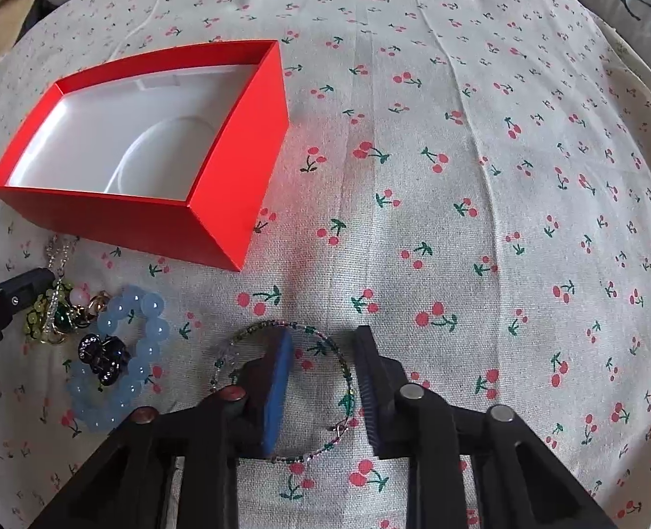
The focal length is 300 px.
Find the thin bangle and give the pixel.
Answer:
[284, 399]

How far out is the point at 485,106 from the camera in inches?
6.32

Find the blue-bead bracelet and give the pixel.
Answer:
(137,355)

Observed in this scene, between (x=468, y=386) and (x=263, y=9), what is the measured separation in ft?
1.05

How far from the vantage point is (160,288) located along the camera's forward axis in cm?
13.0

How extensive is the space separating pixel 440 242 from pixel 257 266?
84 millimetres

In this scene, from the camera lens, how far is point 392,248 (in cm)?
13.1

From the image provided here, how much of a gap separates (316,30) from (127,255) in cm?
20.4

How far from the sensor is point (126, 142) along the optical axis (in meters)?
0.12

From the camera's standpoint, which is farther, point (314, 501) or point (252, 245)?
point (252, 245)

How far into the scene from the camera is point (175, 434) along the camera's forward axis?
61mm

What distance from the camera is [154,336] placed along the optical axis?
0.403 ft

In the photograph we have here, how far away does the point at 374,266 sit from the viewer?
0.13m

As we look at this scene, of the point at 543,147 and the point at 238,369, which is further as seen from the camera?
the point at 543,147

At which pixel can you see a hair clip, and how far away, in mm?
(103, 360), 105 mm

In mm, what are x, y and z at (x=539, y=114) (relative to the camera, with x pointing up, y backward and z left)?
(111, -161, -159)

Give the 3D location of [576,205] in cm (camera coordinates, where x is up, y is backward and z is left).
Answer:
(3.6, -13.7, -15.8)

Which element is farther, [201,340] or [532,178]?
[532,178]

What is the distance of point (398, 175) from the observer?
0.14m

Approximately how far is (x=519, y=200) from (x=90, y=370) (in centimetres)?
24.9
